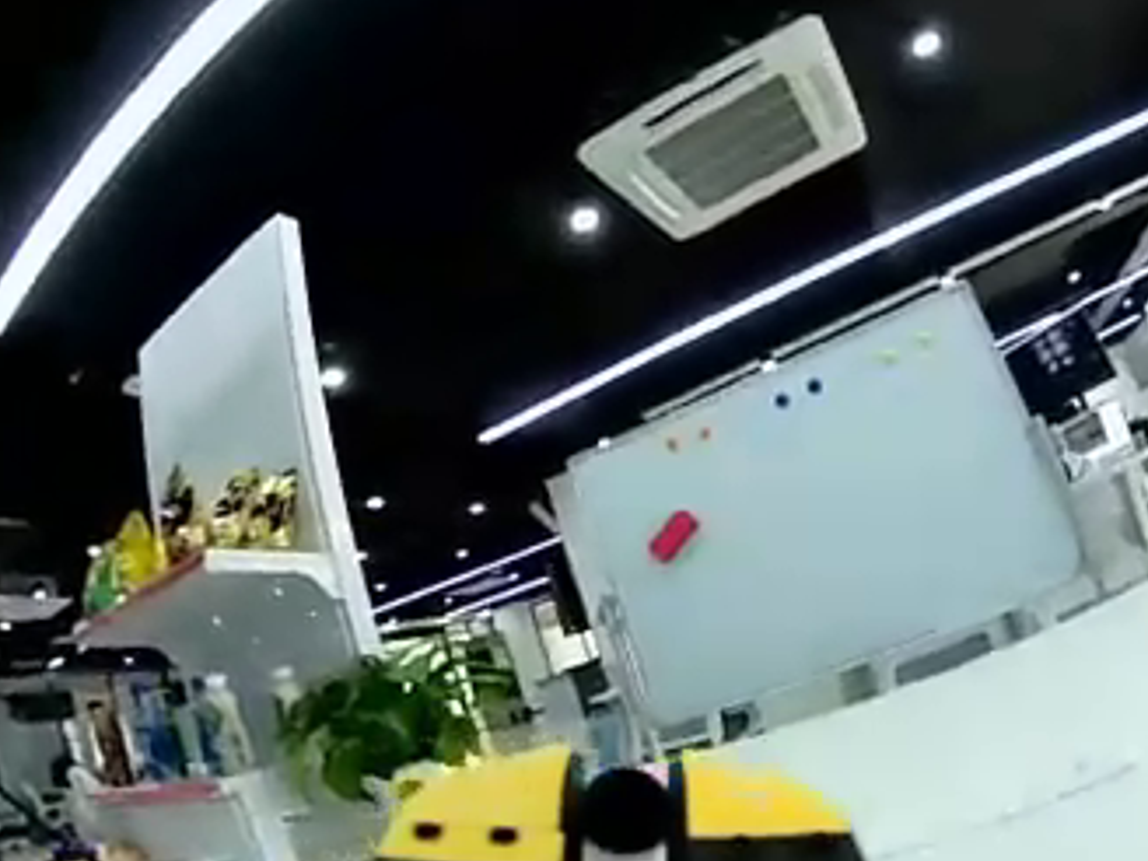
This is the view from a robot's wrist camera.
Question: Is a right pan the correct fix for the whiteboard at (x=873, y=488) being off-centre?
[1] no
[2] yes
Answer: [2] yes

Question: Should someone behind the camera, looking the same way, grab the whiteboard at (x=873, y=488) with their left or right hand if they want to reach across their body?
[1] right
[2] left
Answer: [2] left

